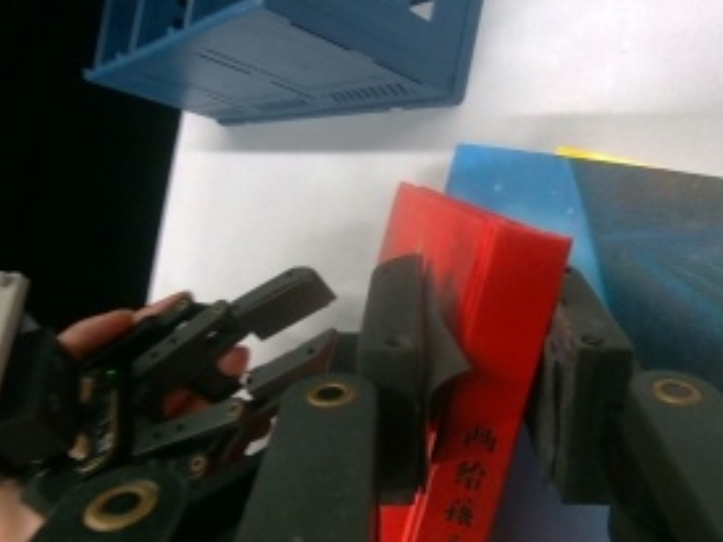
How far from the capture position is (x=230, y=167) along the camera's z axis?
1.362ft

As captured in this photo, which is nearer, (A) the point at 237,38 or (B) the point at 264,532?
(B) the point at 264,532

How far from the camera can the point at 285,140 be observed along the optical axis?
0.358 metres

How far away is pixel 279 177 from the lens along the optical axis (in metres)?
0.356

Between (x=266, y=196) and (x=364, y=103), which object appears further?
(x=266, y=196)

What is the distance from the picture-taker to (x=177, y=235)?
1.576 ft

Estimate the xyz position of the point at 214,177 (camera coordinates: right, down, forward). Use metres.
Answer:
(-0.108, -0.069, 0.435)

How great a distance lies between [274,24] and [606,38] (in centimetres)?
11.4

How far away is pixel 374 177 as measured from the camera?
281 millimetres

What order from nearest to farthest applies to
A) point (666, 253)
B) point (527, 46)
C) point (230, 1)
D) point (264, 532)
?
point (264, 532), point (666, 253), point (527, 46), point (230, 1)

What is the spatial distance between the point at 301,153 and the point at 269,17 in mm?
149

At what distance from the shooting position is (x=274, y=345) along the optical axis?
338 millimetres

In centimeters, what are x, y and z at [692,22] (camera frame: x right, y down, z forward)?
(10.1, -7.6, 16.3)

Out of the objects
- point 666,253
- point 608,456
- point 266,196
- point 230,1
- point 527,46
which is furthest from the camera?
point 266,196

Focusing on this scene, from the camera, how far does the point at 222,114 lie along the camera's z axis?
399 mm

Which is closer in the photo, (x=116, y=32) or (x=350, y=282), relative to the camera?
(x=350, y=282)

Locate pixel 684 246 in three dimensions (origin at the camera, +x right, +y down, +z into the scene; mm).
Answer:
(75, -6, 125)

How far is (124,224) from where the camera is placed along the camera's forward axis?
1062mm

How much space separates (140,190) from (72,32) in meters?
0.269

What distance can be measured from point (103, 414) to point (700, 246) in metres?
0.223

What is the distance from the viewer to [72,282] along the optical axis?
1.032 metres

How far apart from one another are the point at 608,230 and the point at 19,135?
3.288ft

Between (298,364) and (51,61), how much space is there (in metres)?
0.913
